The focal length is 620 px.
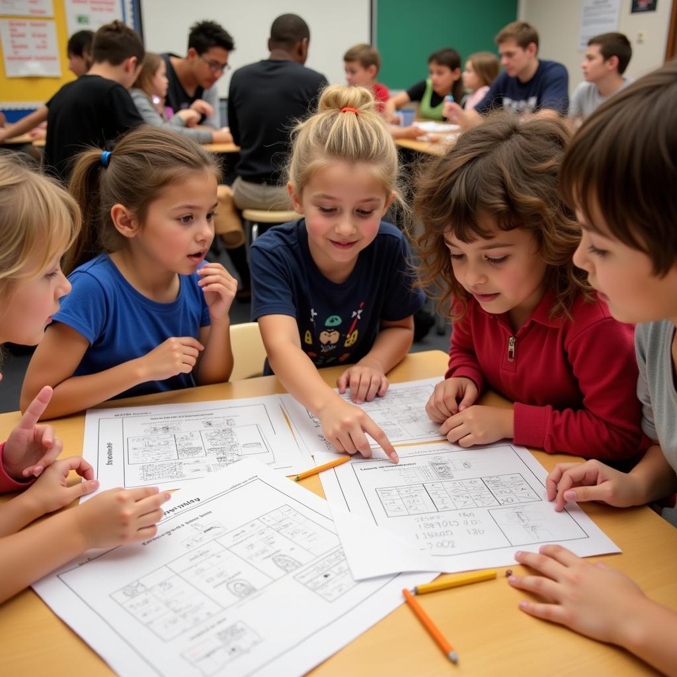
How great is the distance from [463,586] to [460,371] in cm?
54

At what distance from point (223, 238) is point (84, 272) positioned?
8.11 feet

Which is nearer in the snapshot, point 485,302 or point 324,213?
point 485,302

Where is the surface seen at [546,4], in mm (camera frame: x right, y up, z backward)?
(2124, 3413, -6352)

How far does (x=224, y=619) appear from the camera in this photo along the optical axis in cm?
63

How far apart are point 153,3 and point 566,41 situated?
3.97 meters

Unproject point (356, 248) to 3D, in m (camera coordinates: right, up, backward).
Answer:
(0.04, 0.19, -1.31)

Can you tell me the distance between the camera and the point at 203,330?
1391 mm

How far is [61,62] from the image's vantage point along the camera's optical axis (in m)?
4.63

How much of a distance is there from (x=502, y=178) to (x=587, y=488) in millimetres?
488

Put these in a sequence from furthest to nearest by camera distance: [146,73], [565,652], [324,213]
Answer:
[146,73]
[324,213]
[565,652]

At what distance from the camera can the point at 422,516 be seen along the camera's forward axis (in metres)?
0.80

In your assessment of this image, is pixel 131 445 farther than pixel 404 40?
No

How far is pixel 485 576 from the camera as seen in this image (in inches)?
27.7

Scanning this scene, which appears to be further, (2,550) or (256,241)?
(256,241)

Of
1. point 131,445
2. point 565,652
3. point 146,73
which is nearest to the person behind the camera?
point 565,652

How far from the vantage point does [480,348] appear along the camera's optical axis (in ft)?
3.95

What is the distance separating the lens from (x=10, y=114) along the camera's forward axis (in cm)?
457

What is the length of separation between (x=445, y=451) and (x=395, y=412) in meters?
0.16

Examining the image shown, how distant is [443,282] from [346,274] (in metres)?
0.25

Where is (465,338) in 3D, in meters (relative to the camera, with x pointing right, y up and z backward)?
(0.26, 0.00, -1.25)

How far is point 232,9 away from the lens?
525 centimetres

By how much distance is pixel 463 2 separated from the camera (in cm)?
621
